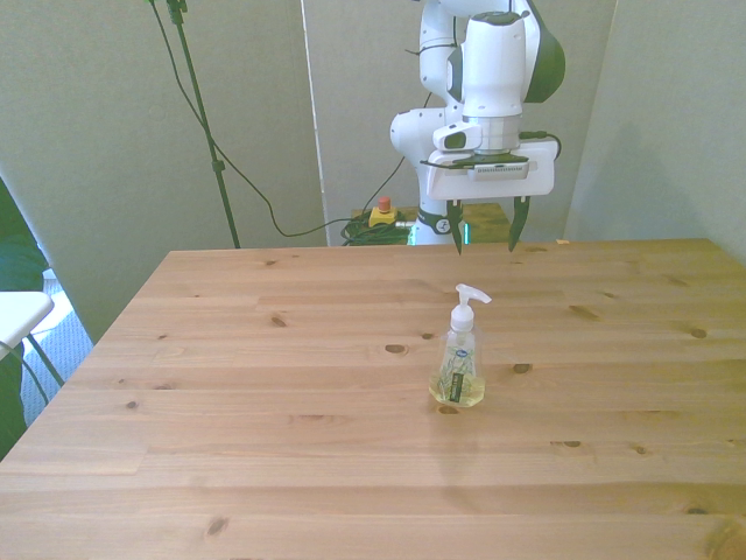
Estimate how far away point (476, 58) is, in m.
0.619
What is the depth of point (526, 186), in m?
0.707
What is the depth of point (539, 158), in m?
0.688
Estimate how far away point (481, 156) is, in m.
0.682
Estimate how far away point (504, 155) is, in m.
0.680
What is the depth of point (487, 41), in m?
0.603
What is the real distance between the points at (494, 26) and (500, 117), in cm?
11.5
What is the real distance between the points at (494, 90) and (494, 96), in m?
0.008
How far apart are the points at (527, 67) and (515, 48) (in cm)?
9.3
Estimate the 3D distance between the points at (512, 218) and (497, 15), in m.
0.292
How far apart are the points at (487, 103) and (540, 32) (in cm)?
19.3
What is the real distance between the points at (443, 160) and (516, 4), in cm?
31.1
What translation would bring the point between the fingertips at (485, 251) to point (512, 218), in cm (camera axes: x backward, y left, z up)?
3.1, -3.6, 5.1
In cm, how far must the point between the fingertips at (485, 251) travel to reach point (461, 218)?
7.9
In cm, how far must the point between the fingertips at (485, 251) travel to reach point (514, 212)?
8.1
